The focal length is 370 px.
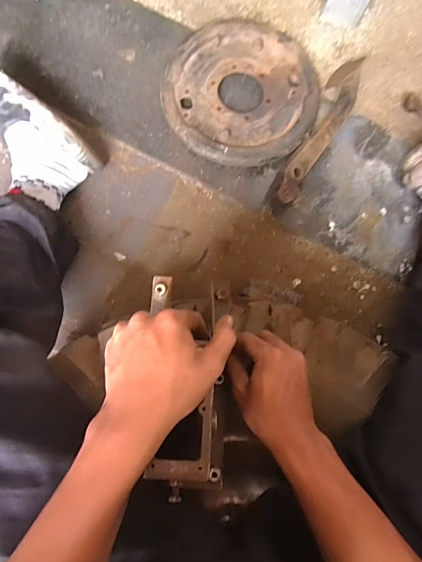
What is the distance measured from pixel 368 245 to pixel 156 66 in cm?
53.5

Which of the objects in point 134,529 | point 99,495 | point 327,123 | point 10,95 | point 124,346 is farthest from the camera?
point 327,123

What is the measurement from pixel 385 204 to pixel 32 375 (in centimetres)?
66.5

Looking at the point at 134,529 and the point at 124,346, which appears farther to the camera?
the point at 134,529

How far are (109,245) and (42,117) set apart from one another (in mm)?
231

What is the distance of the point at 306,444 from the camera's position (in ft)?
1.158

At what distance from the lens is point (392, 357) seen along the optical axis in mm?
471

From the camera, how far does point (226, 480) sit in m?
0.532

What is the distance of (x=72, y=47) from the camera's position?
0.695 m

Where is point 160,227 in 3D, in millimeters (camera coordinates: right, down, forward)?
(-94, -100, 684)

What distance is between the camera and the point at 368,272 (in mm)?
693

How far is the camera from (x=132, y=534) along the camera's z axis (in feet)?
1.180

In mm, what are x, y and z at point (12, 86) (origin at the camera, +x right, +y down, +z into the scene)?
(-311, -305, 573)

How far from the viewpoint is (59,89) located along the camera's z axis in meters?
0.685

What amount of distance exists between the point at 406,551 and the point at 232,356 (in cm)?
23.2

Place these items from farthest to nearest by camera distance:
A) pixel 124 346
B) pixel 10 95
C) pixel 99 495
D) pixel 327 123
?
pixel 327 123 → pixel 10 95 → pixel 124 346 → pixel 99 495

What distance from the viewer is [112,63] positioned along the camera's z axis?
69.6cm

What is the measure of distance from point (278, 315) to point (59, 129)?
0.459 meters

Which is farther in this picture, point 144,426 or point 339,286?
point 339,286

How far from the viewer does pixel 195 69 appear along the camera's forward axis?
690 millimetres

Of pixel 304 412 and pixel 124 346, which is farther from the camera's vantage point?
pixel 304 412

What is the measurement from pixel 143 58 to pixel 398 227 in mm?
590

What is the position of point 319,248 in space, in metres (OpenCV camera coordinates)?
(0.206, -0.062, 0.694)
